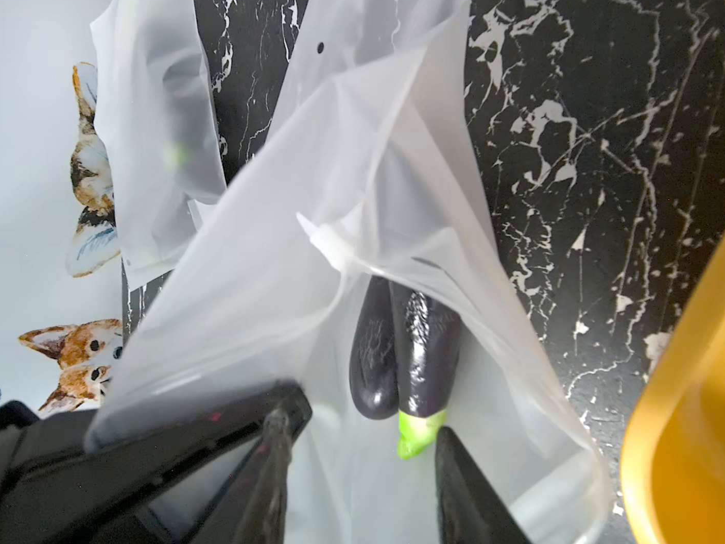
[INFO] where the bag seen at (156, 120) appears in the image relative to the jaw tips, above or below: above
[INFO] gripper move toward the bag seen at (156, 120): left by 194 mm, up by 44 mm, forward by 270 mm
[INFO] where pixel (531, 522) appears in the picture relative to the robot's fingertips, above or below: below
